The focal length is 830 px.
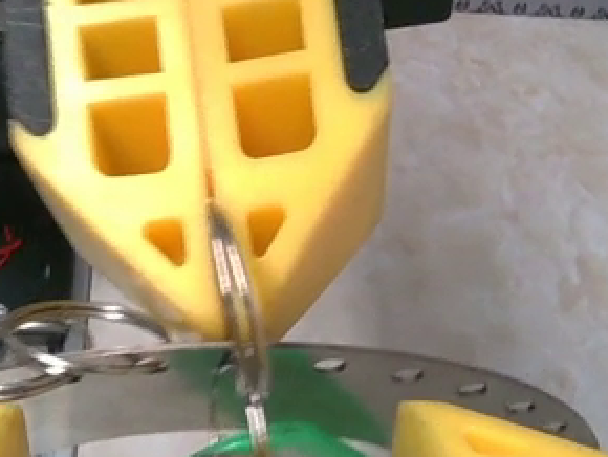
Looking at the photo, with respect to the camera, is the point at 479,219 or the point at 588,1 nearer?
the point at 479,219

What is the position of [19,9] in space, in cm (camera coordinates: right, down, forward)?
(-3.9, -3.0, 10.7)

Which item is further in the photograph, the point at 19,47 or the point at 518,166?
the point at 518,166

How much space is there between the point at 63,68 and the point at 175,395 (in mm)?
46

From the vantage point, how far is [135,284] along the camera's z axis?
107 mm

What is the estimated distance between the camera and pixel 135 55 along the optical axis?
108 millimetres

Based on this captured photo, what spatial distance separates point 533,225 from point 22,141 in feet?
1.62

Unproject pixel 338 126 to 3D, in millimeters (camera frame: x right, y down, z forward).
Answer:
(4, -13, 104)

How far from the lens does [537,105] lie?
0.66 m

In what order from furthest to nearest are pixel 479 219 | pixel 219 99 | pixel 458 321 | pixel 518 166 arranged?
pixel 518 166 > pixel 479 219 > pixel 458 321 > pixel 219 99

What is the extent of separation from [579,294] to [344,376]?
1.461 ft

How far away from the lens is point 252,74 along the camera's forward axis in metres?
0.10

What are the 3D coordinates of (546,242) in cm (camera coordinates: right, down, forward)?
(15.4, 0.7, 55.4)

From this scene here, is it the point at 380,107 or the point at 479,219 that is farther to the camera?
the point at 479,219

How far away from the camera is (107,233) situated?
0.335 feet

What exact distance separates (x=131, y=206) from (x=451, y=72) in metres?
0.59

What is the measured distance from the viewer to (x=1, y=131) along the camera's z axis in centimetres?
38.7

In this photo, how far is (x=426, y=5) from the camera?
16.6 cm

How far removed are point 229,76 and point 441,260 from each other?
435 mm

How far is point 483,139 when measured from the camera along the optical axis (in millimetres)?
616

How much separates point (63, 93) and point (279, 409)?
5.2cm

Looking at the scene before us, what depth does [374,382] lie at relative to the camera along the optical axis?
11.5cm

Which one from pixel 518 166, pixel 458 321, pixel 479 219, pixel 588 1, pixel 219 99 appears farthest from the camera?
pixel 588 1
